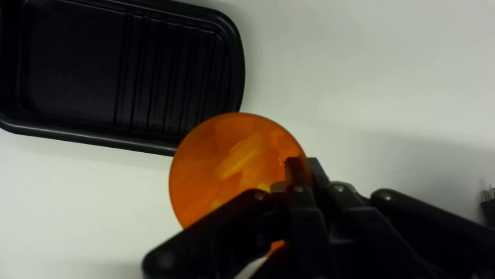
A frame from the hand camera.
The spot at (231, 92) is 0.023 m above the tabletop.
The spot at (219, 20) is 0.022 m above the tabletop.
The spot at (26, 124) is 0.027 m above the tabletop.
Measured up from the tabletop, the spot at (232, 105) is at 0.023 m.
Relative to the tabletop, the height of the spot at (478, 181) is 0.000 m.
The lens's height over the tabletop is 0.330 m.
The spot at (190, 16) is 0.015 m above the tabletop.
